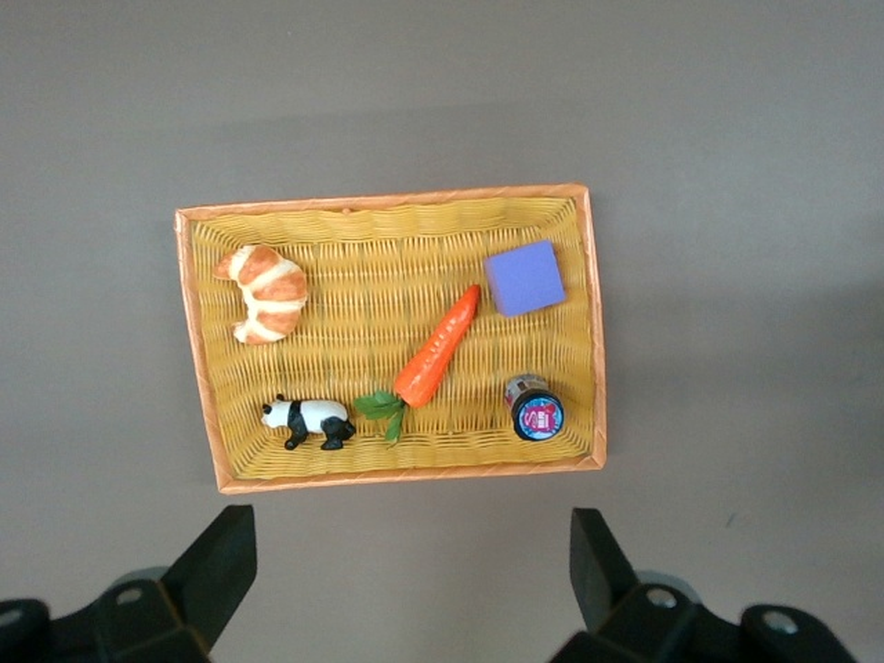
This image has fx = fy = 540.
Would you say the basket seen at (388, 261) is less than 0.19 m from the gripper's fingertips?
no
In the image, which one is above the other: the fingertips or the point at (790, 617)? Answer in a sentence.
In the image, the fingertips are above the point at (790, 617).
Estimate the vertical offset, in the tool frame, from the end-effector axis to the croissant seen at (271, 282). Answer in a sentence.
For the arm to point straight at the croissant seen at (271, 282), its up/down shift in the gripper frame is 0.084 m up.
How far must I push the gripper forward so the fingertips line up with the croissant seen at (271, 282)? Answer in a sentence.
The forward offset of the croissant seen at (271, 282) from the gripper's fingertips along the gripper's axis is 0.366 m.
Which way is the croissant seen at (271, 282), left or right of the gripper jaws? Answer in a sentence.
Aligning the TCP with the croissant seen at (271, 282) requires a shift to the left.
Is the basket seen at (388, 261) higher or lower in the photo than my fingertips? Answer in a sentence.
In the photo, the basket seen at (388, 261) appears higher than the fingertips.
